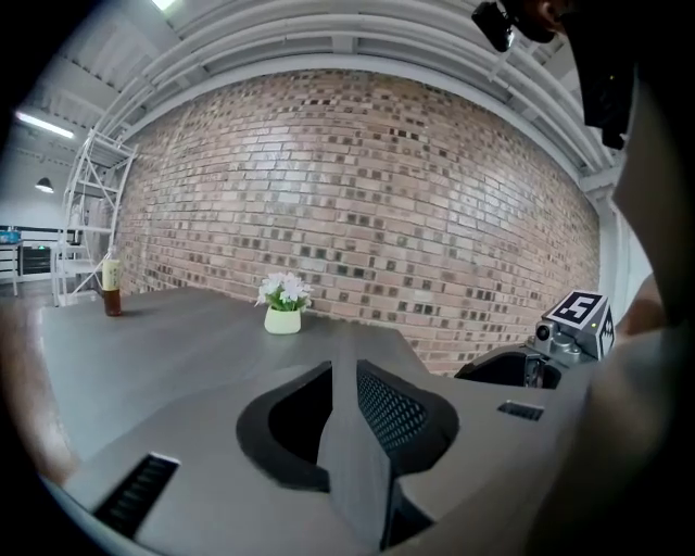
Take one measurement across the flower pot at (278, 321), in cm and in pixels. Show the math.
True size: about 11.6 cm
Endpoints: (265, 320), (300, 323)
Apparent size = sqrt((300 - 265)^2 + (323 - 320)^2) = 35 px
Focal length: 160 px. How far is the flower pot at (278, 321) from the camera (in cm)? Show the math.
Depth = focal length * true size / apparent size = 160 * 11.6 / 35 = 53.0 cm
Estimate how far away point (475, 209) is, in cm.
71.0
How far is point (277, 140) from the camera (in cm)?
69.5
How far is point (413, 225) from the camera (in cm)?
72.2
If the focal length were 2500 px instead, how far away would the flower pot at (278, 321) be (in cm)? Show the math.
Depth = focal length * true size / apparent size = 2500 * 11.6 / 35 = 828.6 cm
